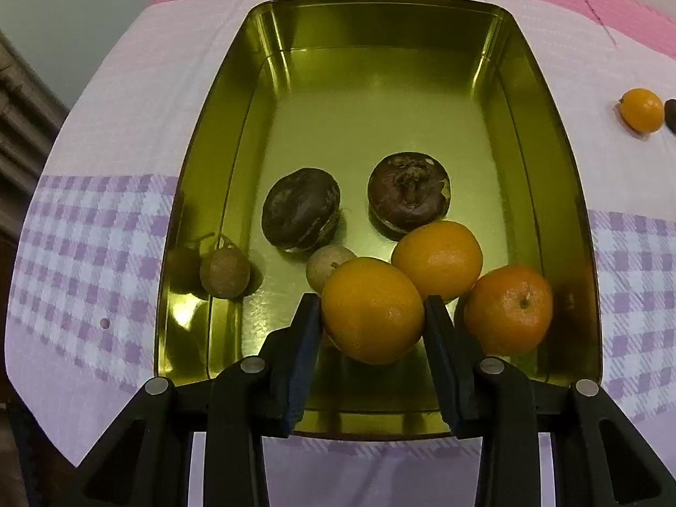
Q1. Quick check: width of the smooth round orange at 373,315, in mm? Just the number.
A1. 37

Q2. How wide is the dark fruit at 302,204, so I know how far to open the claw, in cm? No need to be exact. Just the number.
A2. 4

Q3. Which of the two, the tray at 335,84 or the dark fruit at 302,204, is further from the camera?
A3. tray

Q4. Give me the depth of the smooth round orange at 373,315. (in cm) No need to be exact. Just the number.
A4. 10

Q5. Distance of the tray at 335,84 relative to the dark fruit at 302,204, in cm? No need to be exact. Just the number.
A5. 11

